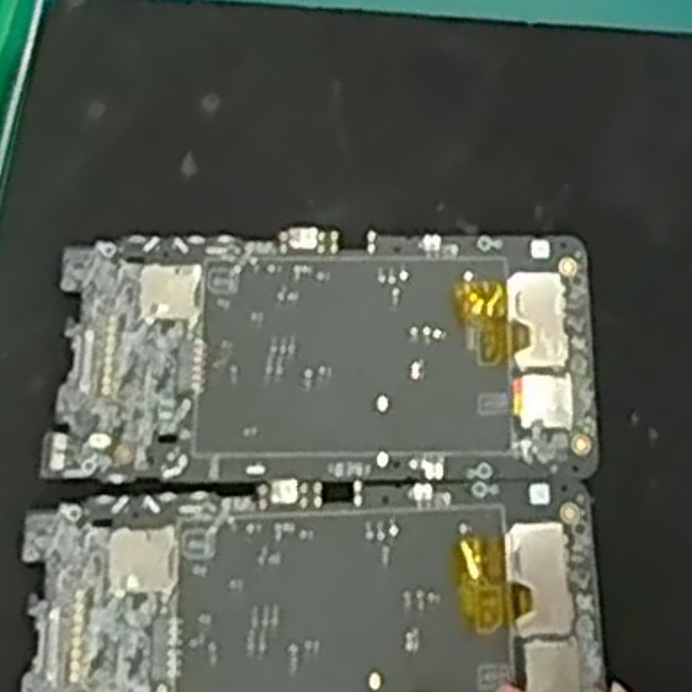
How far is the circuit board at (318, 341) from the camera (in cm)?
33.5
